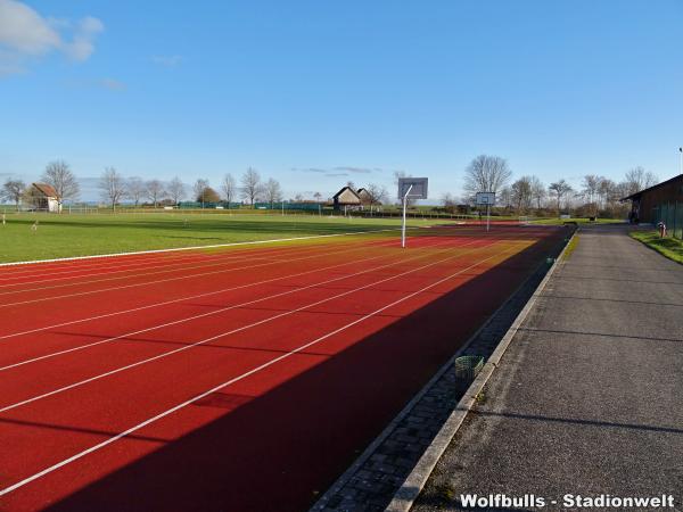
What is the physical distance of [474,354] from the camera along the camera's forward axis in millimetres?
7703

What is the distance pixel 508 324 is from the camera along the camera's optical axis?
31.7 ft

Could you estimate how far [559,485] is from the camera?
3672 mm

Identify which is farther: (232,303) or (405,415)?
(232,303)

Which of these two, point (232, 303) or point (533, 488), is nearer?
point (533, 488)

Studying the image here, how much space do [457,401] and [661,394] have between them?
2.29 m

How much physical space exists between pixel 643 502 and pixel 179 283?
524 inches

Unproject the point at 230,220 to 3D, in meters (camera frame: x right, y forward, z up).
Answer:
(-16.19, 70.94, 5.23)

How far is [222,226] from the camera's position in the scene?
49500 millimetres

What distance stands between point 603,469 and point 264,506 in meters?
2.71

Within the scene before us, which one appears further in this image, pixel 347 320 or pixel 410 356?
pixel 347 320

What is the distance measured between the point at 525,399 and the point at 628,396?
1208mm

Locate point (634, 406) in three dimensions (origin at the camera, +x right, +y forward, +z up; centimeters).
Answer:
(311, 516, -160)

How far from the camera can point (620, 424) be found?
4.72m

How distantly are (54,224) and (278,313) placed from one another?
47.4 metres

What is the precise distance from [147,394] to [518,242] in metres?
33.1

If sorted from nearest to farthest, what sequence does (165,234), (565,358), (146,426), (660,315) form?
(146,426) → (565,358) → (660,315) → (165,234)

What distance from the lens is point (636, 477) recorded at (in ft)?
12.4

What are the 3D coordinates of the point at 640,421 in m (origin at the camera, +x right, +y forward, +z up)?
(2.95, 4.80, -1.63)

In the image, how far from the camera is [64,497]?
390 centimetres

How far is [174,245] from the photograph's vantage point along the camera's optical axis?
89.4 feet

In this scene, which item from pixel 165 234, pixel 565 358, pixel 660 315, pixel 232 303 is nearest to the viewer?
pixel 565 358

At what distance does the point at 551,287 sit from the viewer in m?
13.2
